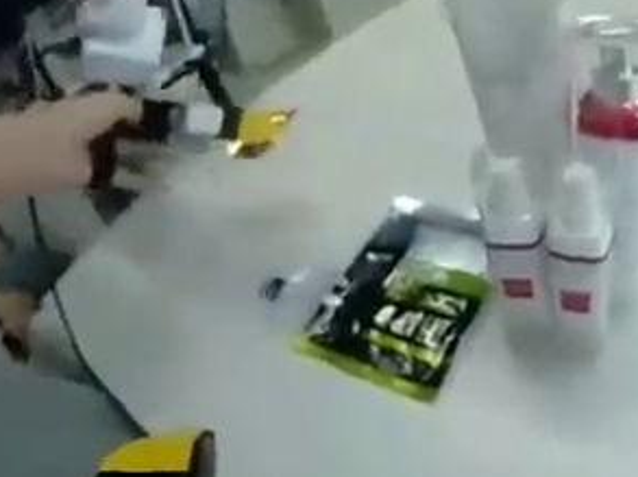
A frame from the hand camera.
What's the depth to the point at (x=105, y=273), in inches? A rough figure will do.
21
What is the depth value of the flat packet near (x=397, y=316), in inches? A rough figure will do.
12
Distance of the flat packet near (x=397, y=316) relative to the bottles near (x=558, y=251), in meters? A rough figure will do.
0.14
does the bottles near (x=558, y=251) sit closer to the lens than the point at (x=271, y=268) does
yes
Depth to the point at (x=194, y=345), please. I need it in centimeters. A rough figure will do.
37
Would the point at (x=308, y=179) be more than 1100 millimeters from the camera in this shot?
no
